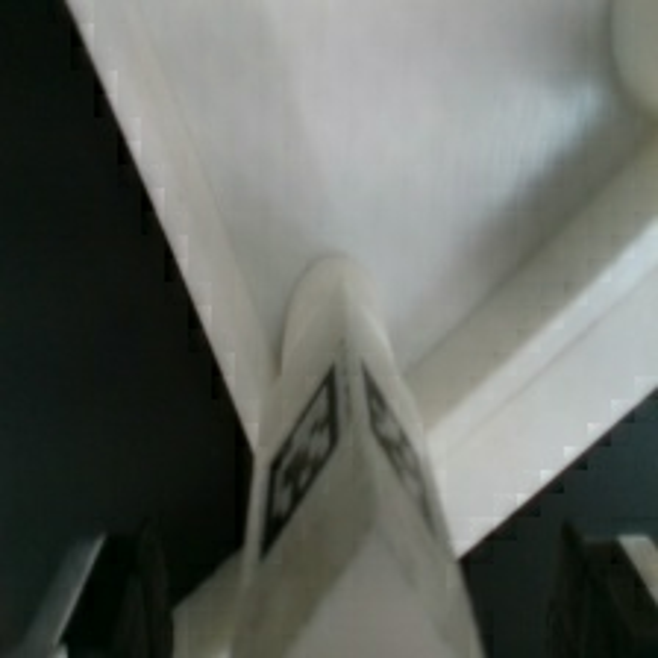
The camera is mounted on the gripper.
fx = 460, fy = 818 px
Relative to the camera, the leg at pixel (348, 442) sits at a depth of 7.9 cm.
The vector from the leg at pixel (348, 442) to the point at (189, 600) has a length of 11.3 cm.
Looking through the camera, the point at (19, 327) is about 14.7 cm away.
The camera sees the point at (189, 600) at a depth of 16.8 cm.
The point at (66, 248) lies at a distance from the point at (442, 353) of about 12.0 cm.
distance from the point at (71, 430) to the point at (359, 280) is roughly 10.0 cm
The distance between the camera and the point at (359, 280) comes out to 14.2 cm.
